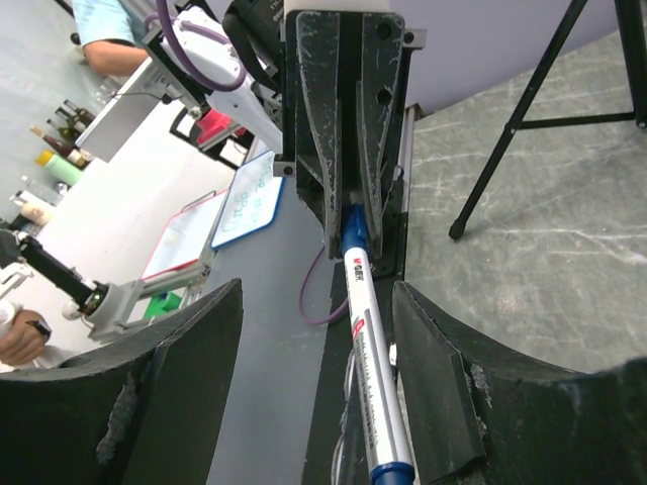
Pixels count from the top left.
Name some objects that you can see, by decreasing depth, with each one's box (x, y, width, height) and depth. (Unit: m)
- green bottle: [36, 151, 47, 35], 2.220 m
- red framed whiteboard: [141, 191, 85, 89], 1.367 m
- blue framed whiteboard: [211, 152, 73, 97], 0.964 m
- green plastic block: [144, 292, 38, 27], 0.941 m

